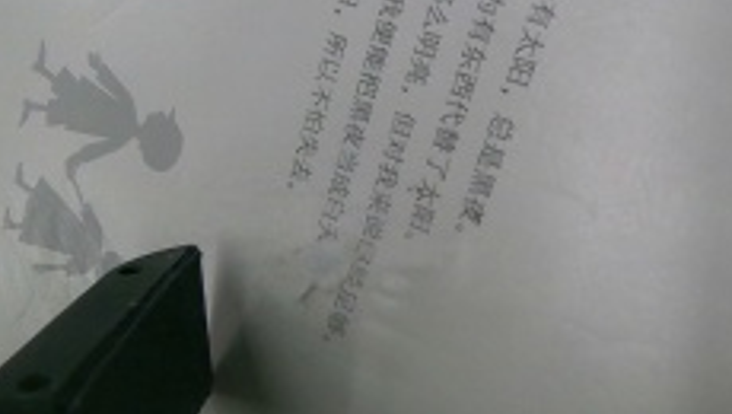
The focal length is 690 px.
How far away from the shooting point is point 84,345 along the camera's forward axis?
72mm

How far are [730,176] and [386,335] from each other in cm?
4.2

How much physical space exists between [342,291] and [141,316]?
0.024 metres

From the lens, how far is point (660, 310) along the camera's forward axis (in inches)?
2.70

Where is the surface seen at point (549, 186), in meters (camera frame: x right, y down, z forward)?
(0.020, -0.002, 0.076)

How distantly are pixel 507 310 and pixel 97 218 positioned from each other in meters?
0.064

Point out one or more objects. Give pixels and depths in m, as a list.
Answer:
- printed cover (622, 97): 0.080 m

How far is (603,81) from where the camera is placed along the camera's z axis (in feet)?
0.251

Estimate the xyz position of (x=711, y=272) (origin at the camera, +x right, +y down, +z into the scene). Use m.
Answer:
(0.034, 0.007, 0.067)

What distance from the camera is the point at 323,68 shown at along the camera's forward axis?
0.091 m

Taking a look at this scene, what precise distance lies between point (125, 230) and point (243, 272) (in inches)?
0.87

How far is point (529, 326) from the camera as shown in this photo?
0.075 metres

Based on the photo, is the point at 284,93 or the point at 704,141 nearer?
the point at 704,141

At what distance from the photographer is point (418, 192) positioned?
0.084 metres

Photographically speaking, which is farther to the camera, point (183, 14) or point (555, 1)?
point (183, 14)

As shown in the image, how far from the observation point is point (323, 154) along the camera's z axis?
9.1 cm

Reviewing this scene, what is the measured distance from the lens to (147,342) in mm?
79
